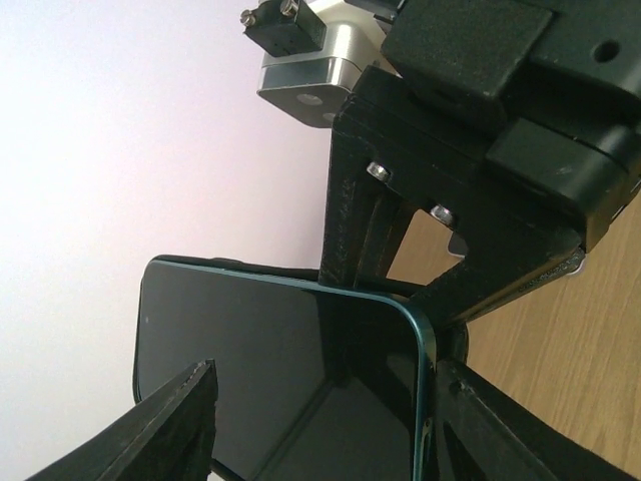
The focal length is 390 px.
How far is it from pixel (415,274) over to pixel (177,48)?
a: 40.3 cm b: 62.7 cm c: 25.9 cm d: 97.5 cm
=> a
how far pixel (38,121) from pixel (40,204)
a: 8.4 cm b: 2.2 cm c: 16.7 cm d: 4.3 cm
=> a
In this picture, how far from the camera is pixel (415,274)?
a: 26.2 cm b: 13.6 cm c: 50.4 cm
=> c
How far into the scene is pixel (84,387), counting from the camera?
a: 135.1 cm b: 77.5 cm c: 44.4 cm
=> c
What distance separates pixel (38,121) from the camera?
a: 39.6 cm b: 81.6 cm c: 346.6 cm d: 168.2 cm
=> a
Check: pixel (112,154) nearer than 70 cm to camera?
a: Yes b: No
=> a
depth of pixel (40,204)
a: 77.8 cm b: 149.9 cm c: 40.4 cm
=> c
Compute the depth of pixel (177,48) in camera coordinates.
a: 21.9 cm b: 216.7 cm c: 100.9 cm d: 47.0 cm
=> d
